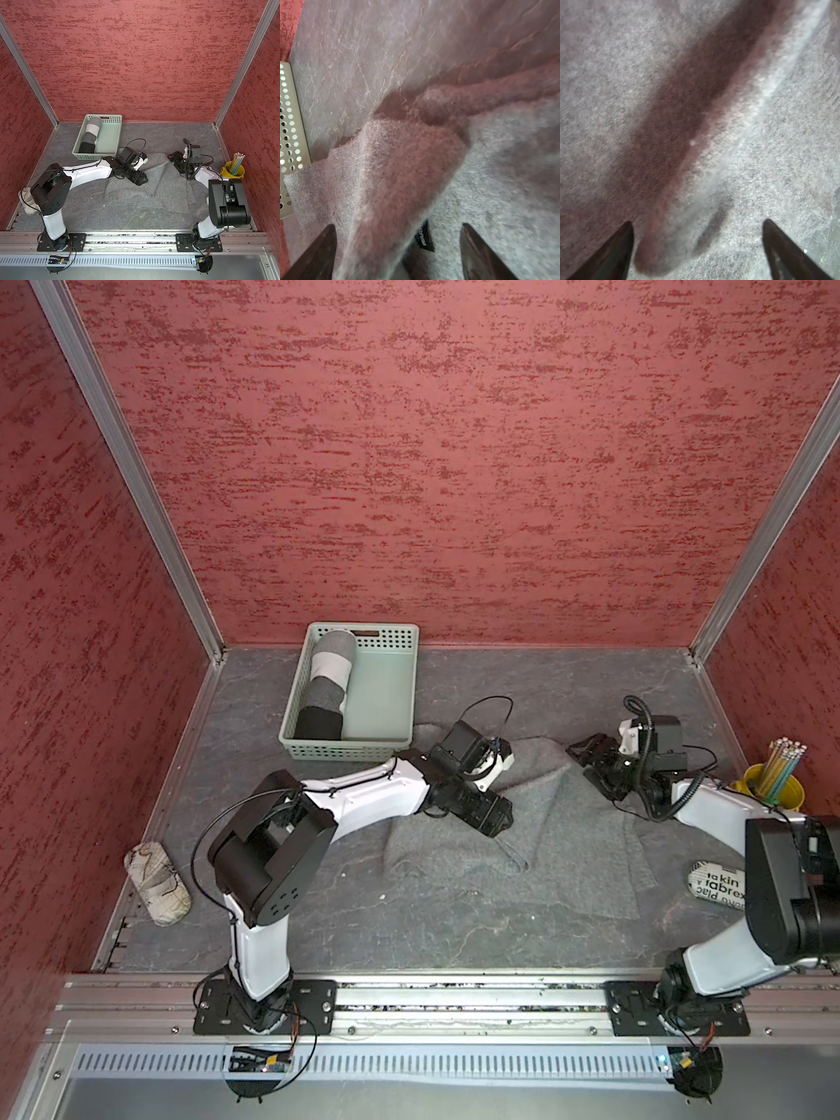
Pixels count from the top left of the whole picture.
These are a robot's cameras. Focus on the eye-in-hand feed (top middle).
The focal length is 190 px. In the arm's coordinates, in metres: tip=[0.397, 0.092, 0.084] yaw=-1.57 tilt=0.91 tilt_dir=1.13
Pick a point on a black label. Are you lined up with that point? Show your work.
Black label: pixel (425, 238)
Spot straight below the gripper: (467, 194)
Error right in the picture ~ -0.038 m
Error up in the picture ~ -0.053 m
Picture right, in the arm's axes = (cos(yaw), sin(yaw)) = (cos(-1.57), sin(-1.57)) = (0.001, -1.000)
Picture up, in the arm's axes = (-sin(yaw), cos(yaw)) = (1.000, 0.001)
Move = error right * picture right + error up * picture up = -0.038 * (0.001, -1.000) + (-0.053) * (1.000, 0.001) = (-0.053, 0.038) m
Goal = tip + move = (0.397, 0.092) + (-0.053, 0.038) = (0.344, 0.130) m
Length of the move = sqrt((-0.053)**2 + 0.038**2) = 0.065 m
Lined up (within 0.02 m)? 0.065 >= 0.02, so no
